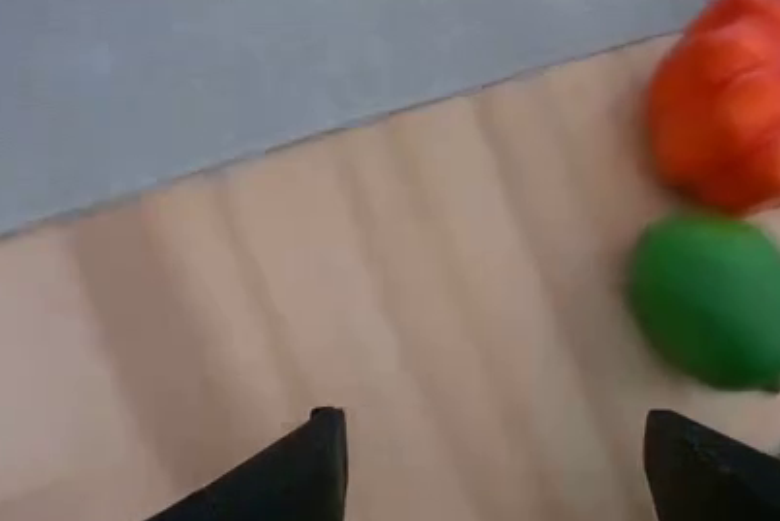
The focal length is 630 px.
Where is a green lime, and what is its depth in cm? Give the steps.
Location: (715, 285)
Opposite edges: (714, 386), (721, 217)
Apparent size = sqrt((721 - 714)**2 + (386 - 217)**2) = 169 px
Actual size ~ 5.5 cm
Distance = focal length * actual size / apparent size = 630 * 5.5 / 169 = 20.5 cm
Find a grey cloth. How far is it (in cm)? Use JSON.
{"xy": [39, 90], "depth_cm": 19.8}
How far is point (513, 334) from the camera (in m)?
0.220
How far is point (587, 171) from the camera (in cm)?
23.6
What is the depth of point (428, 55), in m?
0.229
